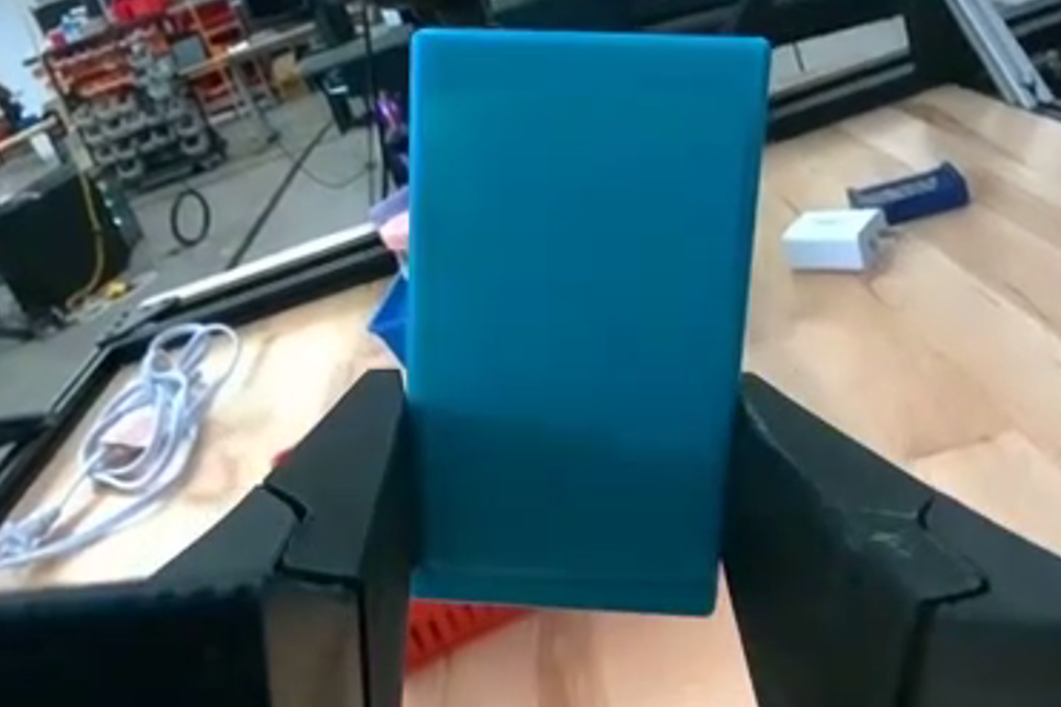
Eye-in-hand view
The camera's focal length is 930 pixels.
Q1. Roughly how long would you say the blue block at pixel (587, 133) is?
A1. ~5.7 centimeters.

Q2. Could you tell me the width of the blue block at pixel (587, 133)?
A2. ~3.2 centimeters.

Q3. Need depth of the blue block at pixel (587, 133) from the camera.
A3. ~8.8 centimeters.

